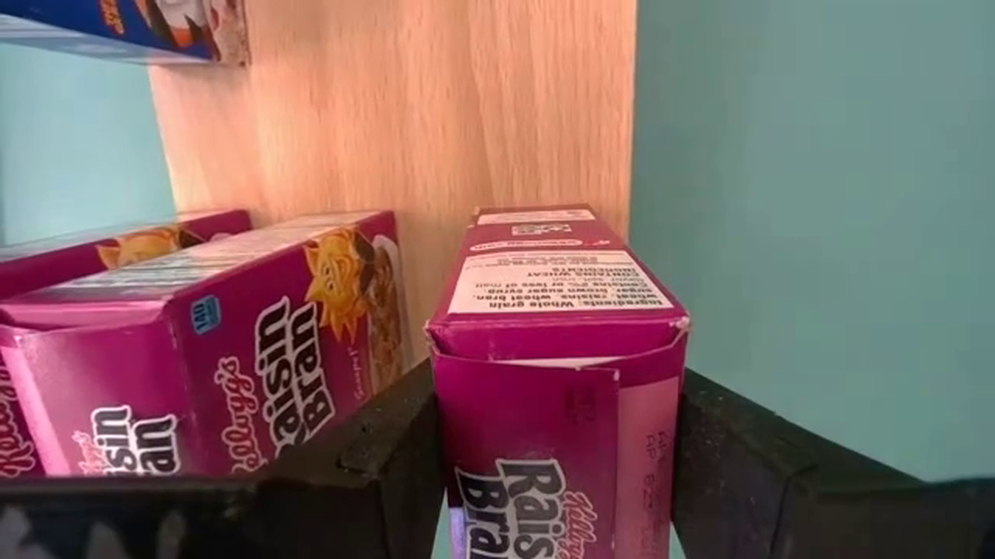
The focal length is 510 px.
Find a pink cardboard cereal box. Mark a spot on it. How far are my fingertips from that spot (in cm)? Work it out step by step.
Where the fingertips would meet: at (548, 373), depth ~ 11.0 cm
Pink cardboard cereal box: at (557, 325), depth ~ 7.6 cm
Ahead = object depth - fingertip depth = 7.6 - 11.0 = -3.4 cm
Right of the fingertips ~ -0.2 cm
Down from the fingertips ~ -1.3 cm
Distance = sqrt(ahead**2 + right**2 + down**2) = sqrt((-3.4)**2 + (-0.2)**2 + (-1.3)**2) = 3.6 cm
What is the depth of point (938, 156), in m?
0.211
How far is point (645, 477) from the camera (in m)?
0.082
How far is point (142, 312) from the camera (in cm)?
9.4
